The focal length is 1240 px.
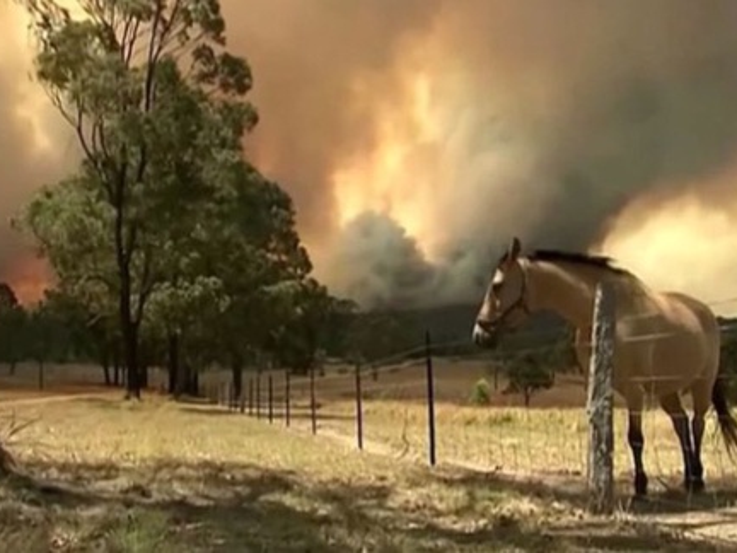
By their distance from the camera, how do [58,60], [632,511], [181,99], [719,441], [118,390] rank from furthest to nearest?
[118,390]
[181,99]
[58,60]
[719,441]
[632,511]

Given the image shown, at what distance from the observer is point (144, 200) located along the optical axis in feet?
125

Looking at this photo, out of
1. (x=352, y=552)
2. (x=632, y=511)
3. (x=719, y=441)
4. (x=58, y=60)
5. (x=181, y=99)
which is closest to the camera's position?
(x=352, y=552)

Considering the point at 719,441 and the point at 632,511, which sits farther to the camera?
the point at 719,441

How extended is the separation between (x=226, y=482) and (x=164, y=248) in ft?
106

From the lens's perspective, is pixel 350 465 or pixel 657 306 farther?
pixel 350 465

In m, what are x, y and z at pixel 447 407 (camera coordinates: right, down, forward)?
(2.12, 3.48, 32.95)

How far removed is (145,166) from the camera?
38.6 meters

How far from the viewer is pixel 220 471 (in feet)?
35.0

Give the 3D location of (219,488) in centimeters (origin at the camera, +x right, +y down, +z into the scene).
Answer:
(-112, 160, 934)

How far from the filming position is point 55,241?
131 ft

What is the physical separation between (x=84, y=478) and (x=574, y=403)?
22862 millimetres

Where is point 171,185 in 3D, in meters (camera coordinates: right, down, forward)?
(-6.15, -2.85, 38.85)

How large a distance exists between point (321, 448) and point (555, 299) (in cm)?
659

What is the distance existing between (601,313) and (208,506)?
2.98m

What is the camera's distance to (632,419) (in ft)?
30.1

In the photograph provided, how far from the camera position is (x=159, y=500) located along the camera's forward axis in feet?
27.6

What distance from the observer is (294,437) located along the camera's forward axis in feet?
60.1

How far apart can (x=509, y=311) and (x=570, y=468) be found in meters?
2.40

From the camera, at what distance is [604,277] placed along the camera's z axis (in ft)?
31.1

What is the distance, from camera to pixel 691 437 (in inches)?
386

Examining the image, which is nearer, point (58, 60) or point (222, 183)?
point (58, 60)

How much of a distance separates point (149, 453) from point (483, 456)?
368 centimetres
